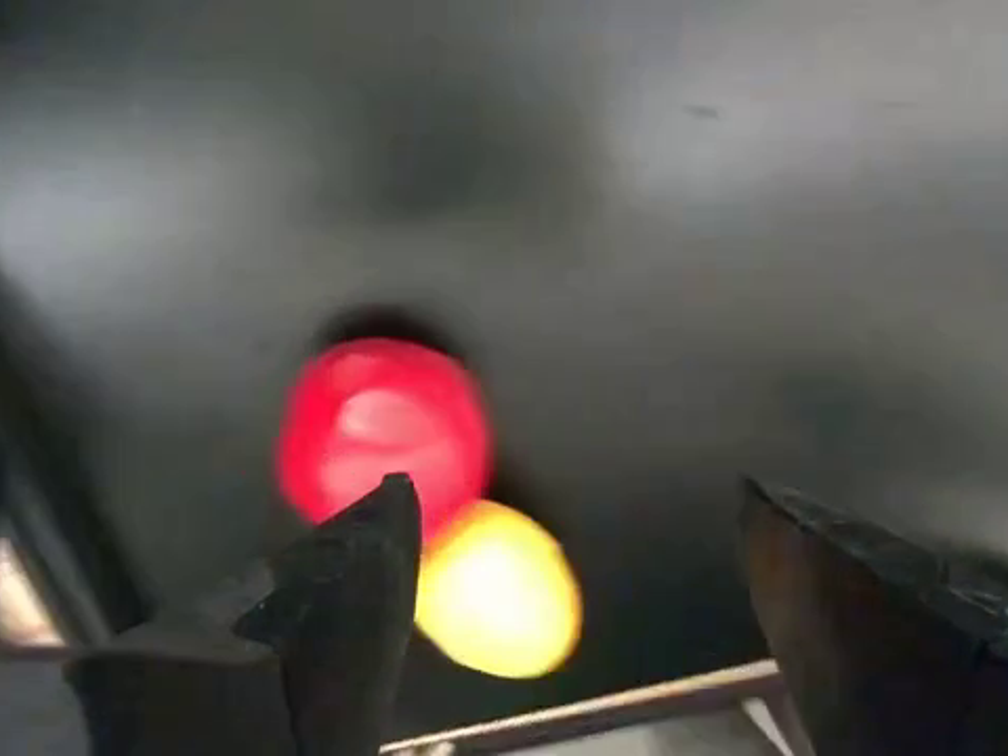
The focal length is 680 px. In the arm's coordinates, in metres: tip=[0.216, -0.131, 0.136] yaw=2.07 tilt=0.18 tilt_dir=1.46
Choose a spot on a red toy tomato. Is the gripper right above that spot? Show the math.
Red toy tomato: at (385, 416)
Going straight down, the gripper lands at: (488, 259)
Gap right in the image ≈ -0.037 m
Gap up in the image ≈ -0.031 m
Image right, in the arm's axes = (cos(yaw), sin(yaw)) = (cos(2.07), sin(2.07)) = (-0.479, 0.878)
Image up, in the arm's axes = (-sin(yaw), cos(yaw)) = (-0.878, -0.479)
Move = gap right * image right + gap up * image up = -0.037 * (-0.479, 0.878) + (-0.031) * (-0.878, -0.479) = (0.045, -0.018) m
Target = tip + move = (0.216, -0.131) + (0.045, -0.018) = (0.261, -0.149) m
Distance to move = sqrt(0.045^2 + (-0.018)^2) = 0.048 m
Lined up (within 0.02 m)? 0.048 >= 0.02, so no
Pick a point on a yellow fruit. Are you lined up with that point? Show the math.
Yellow fruit: at (498, 591)
Going straight down, the gripper lands at: (488, 259)
Gap right in the image ≈ -0.005 m
Gap up in the image ≈ -0.105 m
Image right, in the arm's axes = (cos(yaw), sin(yaw)) = (cos(2.07), sin(2.07)) = (-0.479, 0.878)
Image up, in the arm's axes = (-sin(yaw), cos(yaw)) = (-0.878, -0.479)
Move = gap right * image right + gap up * image up = -0.005 * (-0.479, 0.878) + (-0.105) * (-0.878, -0.479) = (0.095, 0.046) m
Target = tip + move = (0.216, -0.131) + (0.095, 0.046) = (0.311, -0.085) m
Distance to move = sqrt(0.095^2 + 0.046^2) = 0.106 m
Lined up (within 0.02 m)? 0.106 >= 0.02, so no
